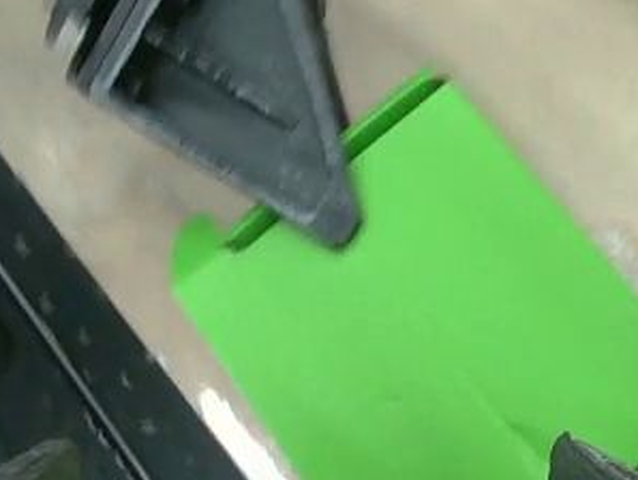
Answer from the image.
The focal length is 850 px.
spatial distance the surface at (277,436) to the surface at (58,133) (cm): 28.4
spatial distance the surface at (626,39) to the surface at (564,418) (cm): 23.6
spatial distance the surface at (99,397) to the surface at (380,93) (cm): 19.8
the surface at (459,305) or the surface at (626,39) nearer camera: surface at (459,305)
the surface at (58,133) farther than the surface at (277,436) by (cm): 22.8
